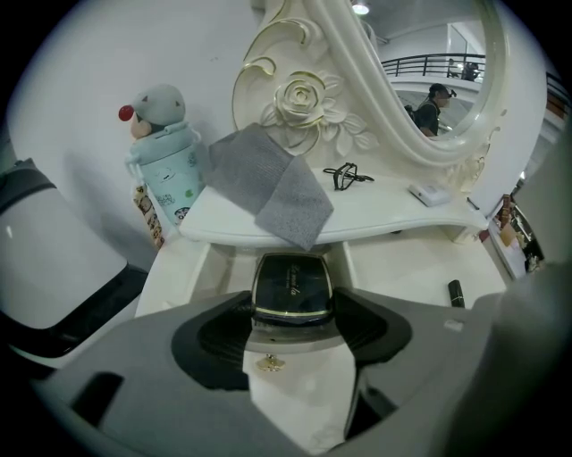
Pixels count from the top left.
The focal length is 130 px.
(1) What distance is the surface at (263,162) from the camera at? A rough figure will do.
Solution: 0.13 m
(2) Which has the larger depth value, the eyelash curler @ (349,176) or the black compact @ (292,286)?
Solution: the eyelash curler
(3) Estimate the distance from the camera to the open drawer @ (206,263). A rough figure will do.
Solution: 0.11 m
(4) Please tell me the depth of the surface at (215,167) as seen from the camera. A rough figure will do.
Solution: 0.15 m
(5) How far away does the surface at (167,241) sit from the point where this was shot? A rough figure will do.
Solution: 0.20 m
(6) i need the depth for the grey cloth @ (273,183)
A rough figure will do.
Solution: 0.13 m
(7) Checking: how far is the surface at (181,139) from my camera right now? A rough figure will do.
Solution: 0.11 m
